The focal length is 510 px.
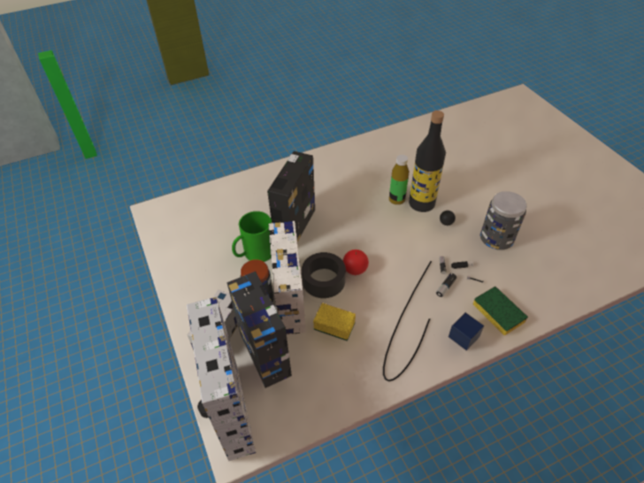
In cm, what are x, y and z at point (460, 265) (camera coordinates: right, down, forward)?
(35.2, 6.2, 131.2)

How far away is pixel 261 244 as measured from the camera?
129.4 cm

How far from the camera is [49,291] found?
2376mm

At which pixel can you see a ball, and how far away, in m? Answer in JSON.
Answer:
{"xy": [447, 218], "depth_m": 1.391}

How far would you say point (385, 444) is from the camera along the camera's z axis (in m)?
1.888

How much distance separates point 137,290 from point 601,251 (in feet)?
6.213

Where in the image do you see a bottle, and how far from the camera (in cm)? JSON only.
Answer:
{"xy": [399, 180], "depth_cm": 141.0}

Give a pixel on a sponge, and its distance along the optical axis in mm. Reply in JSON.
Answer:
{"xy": [500, 310], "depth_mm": 1205}

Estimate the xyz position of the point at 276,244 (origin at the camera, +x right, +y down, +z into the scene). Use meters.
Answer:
(-0.103, 0.007, 1.159)

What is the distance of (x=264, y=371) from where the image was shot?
1.057 metres

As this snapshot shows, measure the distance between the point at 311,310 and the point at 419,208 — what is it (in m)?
0.447

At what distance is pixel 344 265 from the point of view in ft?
4.177

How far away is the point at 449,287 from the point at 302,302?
0.392 meters

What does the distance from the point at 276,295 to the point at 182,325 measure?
29.1cm

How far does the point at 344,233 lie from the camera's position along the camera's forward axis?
1.408 meters

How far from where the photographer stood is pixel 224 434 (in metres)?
0.916

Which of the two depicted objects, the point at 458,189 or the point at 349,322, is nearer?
the point at 349,322

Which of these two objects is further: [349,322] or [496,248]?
[496,248]

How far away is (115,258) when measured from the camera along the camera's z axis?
8.205 ft

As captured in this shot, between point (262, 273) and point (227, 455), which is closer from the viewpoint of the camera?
point (227, 455)
